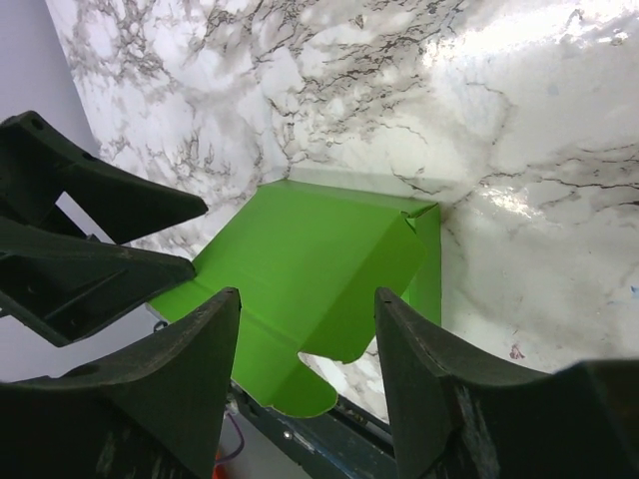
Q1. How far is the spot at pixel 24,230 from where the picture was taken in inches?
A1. 7.5

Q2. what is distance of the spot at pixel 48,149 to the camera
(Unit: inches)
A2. 9.2

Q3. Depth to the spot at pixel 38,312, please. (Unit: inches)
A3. 8.0

